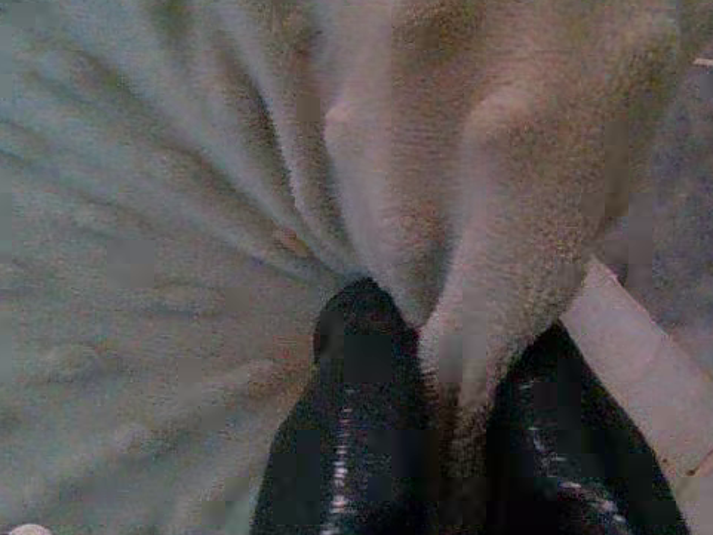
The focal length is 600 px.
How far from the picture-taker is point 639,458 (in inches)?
2.35

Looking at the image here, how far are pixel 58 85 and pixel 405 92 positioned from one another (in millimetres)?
67

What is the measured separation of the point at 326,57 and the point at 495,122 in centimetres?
3.1

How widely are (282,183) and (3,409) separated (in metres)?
0.07

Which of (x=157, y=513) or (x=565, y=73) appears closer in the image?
(x=565, y=73)

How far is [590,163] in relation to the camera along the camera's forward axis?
6.3 cm

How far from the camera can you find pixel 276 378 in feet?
0.37

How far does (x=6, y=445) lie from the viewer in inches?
4.73

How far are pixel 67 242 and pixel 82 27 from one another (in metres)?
0.04

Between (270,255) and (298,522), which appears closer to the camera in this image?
(298,522)

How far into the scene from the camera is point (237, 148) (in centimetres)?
9.9

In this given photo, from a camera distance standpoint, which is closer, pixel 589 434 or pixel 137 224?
pixel 589 434

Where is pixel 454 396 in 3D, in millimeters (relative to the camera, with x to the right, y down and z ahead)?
(11, 15, 68)

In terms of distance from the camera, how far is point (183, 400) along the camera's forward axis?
4.52 inches

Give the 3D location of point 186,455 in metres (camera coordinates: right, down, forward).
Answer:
(-0.031, 0.035, 0.115)

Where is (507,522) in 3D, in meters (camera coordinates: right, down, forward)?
(0.016, 0.027, 0.064)

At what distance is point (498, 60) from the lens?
66mm

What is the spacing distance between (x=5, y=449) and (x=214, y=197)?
0.07 meters

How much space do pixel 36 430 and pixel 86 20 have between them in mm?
75

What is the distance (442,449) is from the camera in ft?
0.23

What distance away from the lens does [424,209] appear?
0.07m
